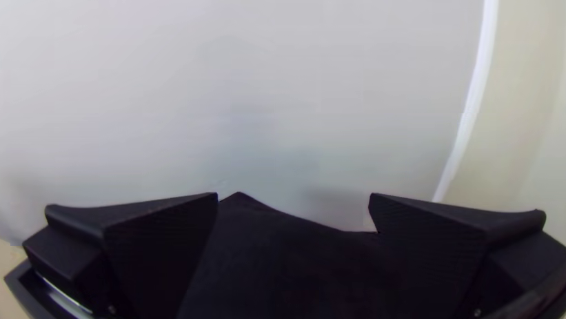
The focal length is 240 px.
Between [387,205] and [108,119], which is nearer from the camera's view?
[387,205]

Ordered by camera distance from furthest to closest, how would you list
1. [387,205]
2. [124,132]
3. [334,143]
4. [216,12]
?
[334,143], [124,132], [216,12], [387,205]

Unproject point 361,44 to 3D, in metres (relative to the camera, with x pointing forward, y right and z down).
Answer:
(0.277, 0.104, -0.152)

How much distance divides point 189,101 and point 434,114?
0.416 meters

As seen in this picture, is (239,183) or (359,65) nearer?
(359,65)

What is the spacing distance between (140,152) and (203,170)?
0.326ft

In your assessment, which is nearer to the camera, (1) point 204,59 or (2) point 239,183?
(1) point 204,59

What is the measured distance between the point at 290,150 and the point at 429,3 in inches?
12.63

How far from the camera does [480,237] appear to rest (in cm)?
4.0

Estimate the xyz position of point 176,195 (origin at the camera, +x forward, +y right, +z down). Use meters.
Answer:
(0.351, -0.170, 0.059)

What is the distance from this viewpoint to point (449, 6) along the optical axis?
0.840 feet

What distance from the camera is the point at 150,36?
0.216 metres

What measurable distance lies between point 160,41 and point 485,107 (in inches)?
23.43

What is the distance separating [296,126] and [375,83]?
133mm

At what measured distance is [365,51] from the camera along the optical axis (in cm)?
28.4

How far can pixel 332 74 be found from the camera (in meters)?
0.295

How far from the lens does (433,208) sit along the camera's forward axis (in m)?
0.063

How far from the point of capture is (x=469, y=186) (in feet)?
1.462

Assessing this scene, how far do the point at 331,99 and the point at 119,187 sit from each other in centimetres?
36.1

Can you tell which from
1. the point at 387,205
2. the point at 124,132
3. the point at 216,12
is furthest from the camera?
the point at 124,132

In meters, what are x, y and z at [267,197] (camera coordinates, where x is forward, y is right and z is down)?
(0.390, -0.026, 0.062)

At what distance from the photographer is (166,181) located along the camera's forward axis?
334 millimetres

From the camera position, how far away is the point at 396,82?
1.055 feet
